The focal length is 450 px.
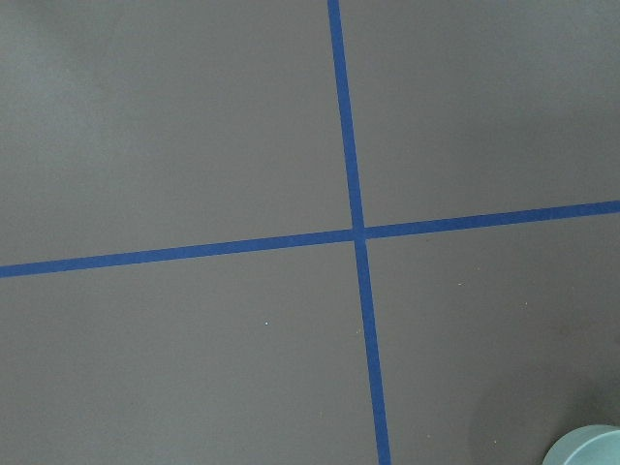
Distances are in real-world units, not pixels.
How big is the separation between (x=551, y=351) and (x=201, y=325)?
29.3 cm

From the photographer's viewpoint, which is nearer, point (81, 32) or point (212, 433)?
point (212, 433)

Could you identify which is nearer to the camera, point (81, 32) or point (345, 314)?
point (345, 314)

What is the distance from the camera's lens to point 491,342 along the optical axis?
0.373 metres

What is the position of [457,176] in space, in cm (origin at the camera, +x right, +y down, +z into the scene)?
(12.6, -4.9, 38.4)

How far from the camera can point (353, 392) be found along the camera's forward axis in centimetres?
37.7

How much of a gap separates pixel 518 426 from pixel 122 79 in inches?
17.83

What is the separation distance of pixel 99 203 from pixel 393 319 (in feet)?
0.905

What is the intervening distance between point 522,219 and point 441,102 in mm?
121

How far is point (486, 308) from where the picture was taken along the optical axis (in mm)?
375

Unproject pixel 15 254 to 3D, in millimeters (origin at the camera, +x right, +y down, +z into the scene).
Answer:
(-262, 18, 399)

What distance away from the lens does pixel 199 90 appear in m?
0.400

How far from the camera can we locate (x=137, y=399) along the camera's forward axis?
15.17 inches

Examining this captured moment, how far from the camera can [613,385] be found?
1.202ft

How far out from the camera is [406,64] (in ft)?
1.287

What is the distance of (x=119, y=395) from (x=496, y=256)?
342mm

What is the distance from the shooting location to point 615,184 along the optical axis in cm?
37.6

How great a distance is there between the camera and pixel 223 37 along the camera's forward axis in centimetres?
40.2

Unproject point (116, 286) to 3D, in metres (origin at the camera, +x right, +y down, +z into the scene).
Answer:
(-0.169, 0.045, 0.393)

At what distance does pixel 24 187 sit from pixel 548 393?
48.5 centimetres
